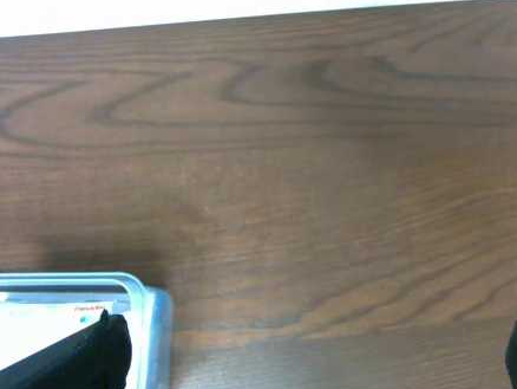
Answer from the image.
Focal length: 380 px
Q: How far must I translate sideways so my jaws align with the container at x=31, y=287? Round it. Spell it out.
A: Left: twenty-six centimetres
